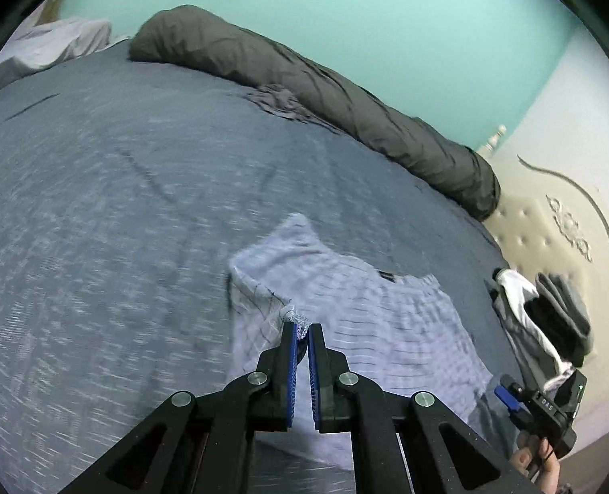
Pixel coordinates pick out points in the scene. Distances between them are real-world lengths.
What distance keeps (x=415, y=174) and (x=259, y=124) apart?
2.351ft

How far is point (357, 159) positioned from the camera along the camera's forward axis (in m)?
0.684

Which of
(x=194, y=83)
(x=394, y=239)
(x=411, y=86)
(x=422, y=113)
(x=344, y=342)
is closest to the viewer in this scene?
(x=344, y=342)

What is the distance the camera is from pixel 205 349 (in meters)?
0.164

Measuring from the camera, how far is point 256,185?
0.330 metres

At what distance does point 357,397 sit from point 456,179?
115.2 centimetres

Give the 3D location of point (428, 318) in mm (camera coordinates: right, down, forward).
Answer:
(181, 101, 319)

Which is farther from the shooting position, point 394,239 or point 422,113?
point 422,113

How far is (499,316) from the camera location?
51.2 cm

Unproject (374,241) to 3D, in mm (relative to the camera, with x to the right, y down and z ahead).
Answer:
(115, -10, 397)

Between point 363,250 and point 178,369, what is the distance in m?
0.289

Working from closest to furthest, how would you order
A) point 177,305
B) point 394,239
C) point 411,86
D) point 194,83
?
point 177,305 → point 394,239 → point 194,83 → point 411,86

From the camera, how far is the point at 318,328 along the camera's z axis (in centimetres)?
11.9

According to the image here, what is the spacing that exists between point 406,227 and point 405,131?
22.69 inches

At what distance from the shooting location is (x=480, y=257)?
74.5 centimetres

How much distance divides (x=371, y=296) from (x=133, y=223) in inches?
10.40

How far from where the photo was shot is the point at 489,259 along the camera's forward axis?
0.781 meters

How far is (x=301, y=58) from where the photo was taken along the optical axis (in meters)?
0.747

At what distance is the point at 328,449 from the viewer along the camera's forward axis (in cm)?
14.7

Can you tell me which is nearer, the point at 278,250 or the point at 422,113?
the point at 278,250

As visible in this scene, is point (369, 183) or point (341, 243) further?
point (369, 183)

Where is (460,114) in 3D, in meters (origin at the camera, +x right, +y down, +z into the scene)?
(0.838, -0.736, 1.008)

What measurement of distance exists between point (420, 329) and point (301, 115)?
66.4 centimetres
